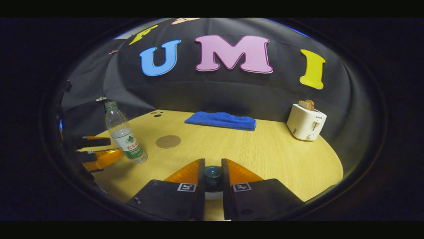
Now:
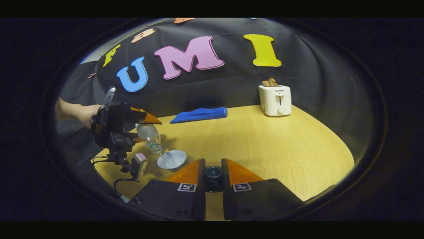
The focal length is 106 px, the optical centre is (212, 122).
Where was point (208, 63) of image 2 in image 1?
[255, 66]
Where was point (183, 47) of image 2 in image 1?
[233, 41]
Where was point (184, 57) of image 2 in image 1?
[230, 51]
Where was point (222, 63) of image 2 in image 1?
[271, 70]
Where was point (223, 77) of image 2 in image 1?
[265, 86]
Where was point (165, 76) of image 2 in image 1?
[199, 67]
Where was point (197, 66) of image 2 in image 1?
[242, 66]
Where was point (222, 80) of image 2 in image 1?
[263, 89]
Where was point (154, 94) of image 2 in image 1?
[178, 83]
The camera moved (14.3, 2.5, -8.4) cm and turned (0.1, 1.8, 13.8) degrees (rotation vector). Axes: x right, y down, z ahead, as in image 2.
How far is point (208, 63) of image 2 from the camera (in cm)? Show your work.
Same point in image 1: (255, 66)
Lens distortion: too large to triangulate
Depth by eye: about 53.1 cm
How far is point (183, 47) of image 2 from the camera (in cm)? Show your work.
Same point in image 1: (233, 41)
Lens distortion: too large to triangulate
Depth by eye: about 46.5 cm
